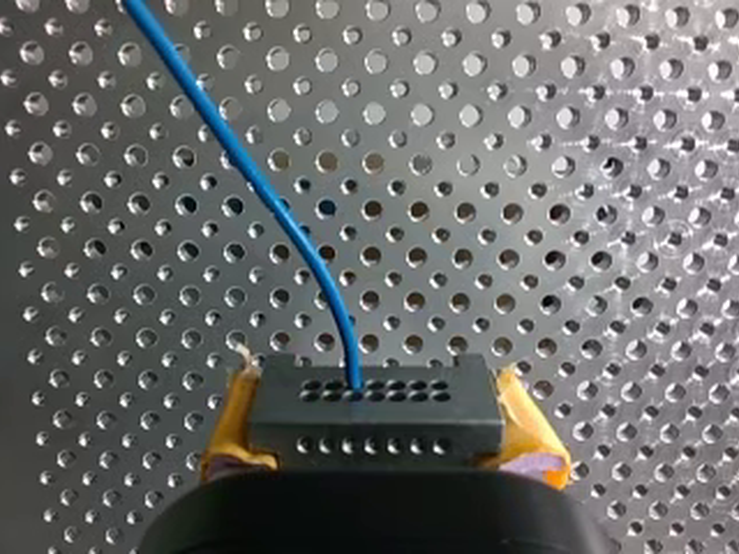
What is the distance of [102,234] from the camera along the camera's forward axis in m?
0.301

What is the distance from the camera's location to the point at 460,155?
29.6cm

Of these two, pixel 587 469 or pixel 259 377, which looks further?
pixel 587 469

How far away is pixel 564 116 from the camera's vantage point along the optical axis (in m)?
0.297

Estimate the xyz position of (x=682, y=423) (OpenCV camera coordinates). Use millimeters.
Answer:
(145, 68, 324)

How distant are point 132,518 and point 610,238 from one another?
25.9cm

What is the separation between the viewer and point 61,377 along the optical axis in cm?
31.8

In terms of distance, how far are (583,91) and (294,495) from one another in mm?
255

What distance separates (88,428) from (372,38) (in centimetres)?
21.6

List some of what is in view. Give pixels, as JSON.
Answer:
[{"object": "thin blue cable", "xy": [250, 162]}]

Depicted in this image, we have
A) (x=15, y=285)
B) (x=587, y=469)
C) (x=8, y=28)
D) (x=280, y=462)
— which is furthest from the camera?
(x=587, y=469)

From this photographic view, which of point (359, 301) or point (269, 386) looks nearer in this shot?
point (269, 386)

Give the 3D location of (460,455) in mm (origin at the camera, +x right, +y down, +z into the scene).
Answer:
(15, 29, 110)

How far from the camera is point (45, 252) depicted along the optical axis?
0.304 meters

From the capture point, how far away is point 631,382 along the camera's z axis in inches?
12.57

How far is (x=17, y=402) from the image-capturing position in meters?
0.318

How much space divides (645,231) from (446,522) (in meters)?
0.259

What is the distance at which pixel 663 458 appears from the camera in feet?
1.075
